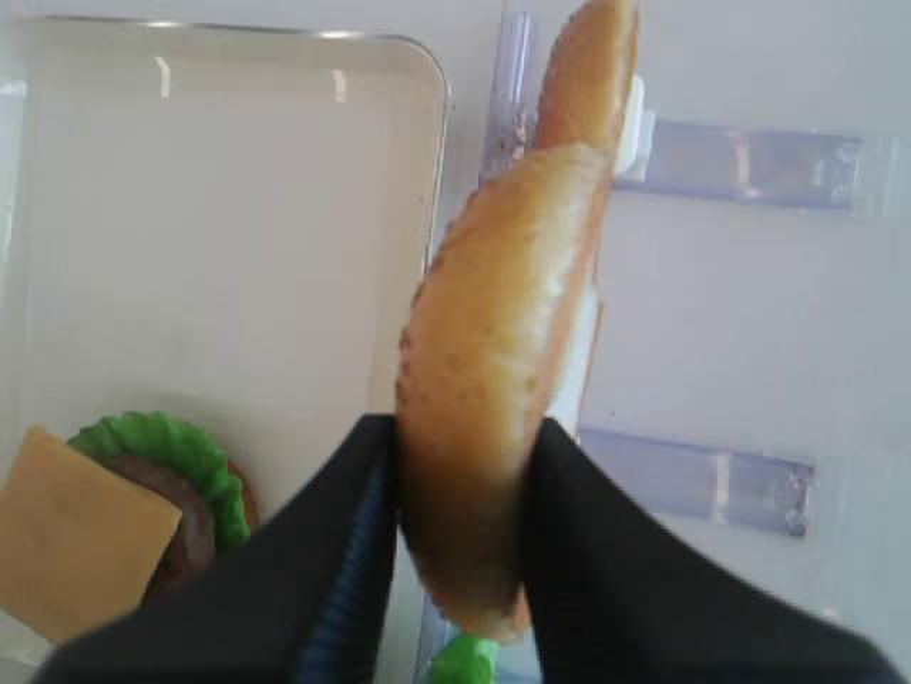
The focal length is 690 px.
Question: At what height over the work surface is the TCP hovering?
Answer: roughly 21.4 cm

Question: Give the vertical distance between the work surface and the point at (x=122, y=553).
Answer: roughly 4.7 cm

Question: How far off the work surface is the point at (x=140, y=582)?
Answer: roughly 4.6 cm

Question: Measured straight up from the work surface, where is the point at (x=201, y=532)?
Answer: roughly 3.6 cm

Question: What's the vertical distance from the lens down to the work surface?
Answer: roughly 33.4 cm

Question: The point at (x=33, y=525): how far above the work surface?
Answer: roughly 4.8 cm

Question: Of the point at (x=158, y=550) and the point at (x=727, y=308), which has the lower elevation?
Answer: the point at (x=727, y=308)

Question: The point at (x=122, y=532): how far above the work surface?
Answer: roughly 4.7 cm

